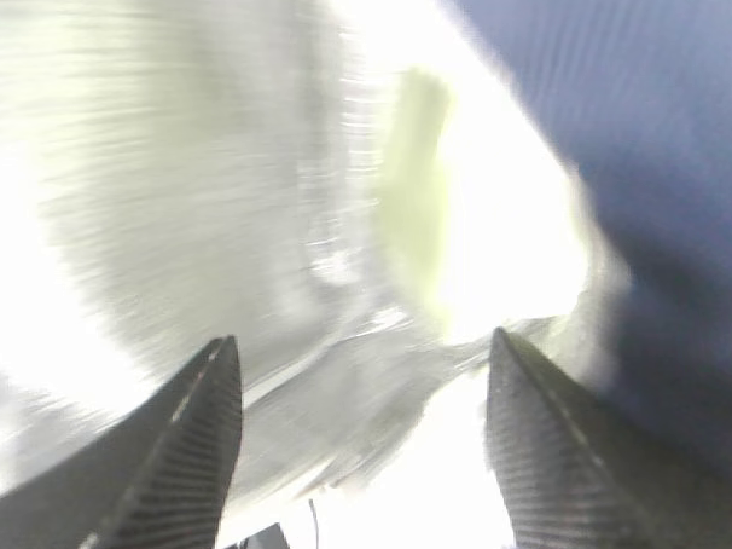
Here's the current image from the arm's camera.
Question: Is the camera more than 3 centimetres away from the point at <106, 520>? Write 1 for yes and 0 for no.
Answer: 1

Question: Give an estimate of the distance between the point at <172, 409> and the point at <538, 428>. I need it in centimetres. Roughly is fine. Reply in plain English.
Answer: I'd say 6 centimetres.

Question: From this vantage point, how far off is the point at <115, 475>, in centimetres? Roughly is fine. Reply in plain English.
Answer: It's about 7 centimetres away.

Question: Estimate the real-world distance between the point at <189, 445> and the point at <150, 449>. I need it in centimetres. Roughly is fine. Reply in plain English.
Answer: Estimated: 1 centimetre.

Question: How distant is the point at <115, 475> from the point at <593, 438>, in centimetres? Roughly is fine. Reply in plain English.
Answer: Roughly 6 centimetres.

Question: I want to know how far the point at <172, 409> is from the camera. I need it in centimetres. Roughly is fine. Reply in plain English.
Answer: Looks like 9 centimetres.

